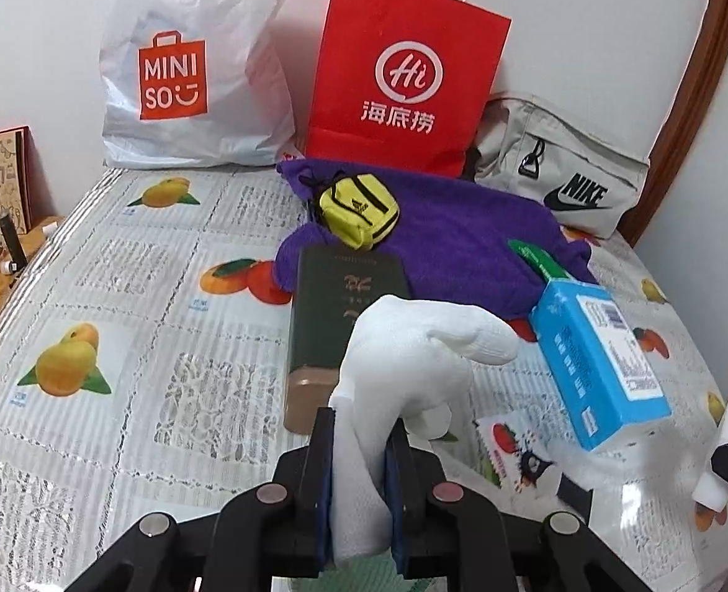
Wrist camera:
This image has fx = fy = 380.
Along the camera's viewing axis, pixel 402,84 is 0.44 m out.
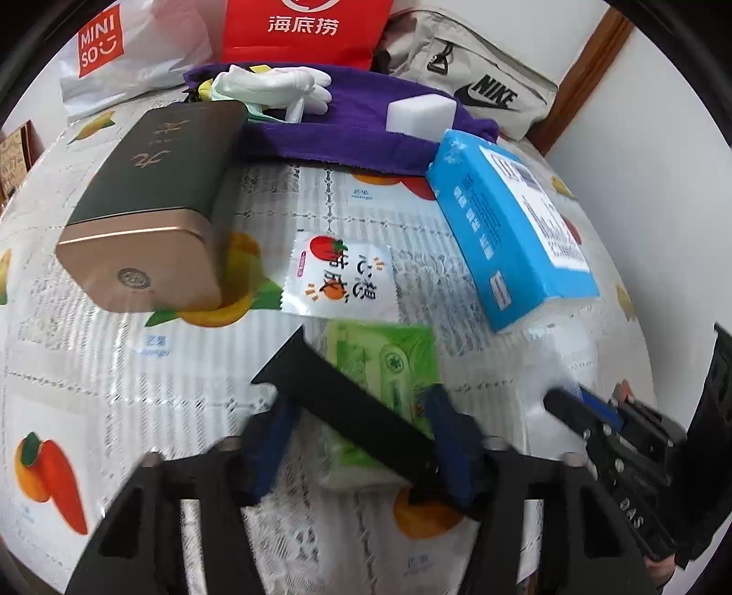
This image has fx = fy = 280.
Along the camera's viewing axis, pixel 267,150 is 0.17 m out.
